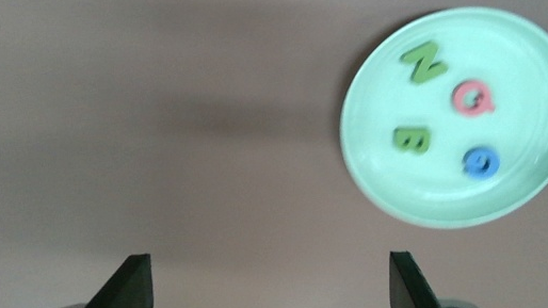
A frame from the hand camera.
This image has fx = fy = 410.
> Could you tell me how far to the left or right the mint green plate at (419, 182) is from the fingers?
12.7 cm to the right.
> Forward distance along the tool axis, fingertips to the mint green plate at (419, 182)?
21.9 cm.
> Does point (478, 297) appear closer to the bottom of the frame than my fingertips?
Yes.
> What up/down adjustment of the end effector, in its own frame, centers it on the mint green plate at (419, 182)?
3.4 cm down.
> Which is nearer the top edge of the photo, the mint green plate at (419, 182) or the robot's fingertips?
The mint green plate at (419, 182).
